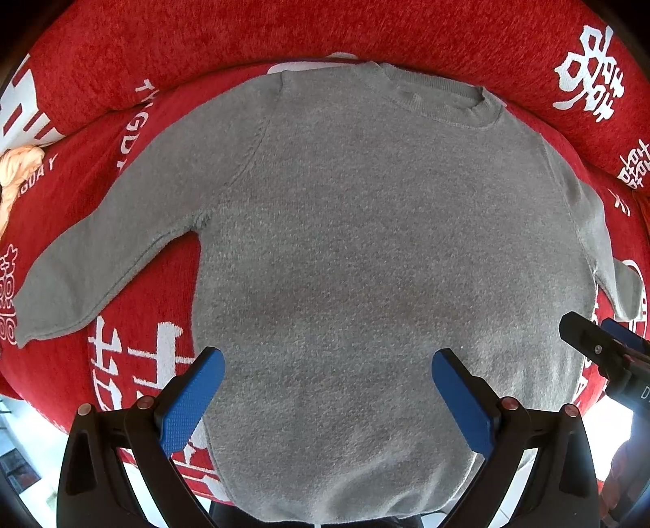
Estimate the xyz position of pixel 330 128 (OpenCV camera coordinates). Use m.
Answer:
(0.006, -0.128, 0.187)

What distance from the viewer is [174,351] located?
0.617 ft

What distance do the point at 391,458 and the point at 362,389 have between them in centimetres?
7.6

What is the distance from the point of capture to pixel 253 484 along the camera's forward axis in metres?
0.167

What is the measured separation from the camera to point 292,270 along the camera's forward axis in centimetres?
17.3

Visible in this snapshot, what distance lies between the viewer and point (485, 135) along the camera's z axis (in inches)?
7.43

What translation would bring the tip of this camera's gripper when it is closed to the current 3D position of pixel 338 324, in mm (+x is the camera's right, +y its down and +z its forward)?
(10, -4, 36)

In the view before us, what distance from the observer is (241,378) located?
0.169m

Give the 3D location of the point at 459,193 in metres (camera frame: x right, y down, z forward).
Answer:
(0.110, -0.069, 0.175)

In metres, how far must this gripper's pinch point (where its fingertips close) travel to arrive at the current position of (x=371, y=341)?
0.047

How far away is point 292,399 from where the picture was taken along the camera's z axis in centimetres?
16.6

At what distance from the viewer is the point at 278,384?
167 mm

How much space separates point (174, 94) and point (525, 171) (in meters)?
0.426

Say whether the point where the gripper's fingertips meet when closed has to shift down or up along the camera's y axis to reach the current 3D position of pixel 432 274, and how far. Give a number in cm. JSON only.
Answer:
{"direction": "up", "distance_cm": 3.8}

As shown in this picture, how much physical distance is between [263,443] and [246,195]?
197mm

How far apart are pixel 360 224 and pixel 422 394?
132 mm

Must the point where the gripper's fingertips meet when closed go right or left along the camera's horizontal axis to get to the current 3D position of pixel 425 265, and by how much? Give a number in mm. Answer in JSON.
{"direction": "right", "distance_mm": 71}

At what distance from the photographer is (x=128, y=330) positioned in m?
0.191

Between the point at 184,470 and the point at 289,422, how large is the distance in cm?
16.0

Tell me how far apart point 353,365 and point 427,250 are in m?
0.096

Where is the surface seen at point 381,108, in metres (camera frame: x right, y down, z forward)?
(0.054, -0.159, 0.191)

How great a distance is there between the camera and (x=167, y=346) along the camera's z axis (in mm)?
189
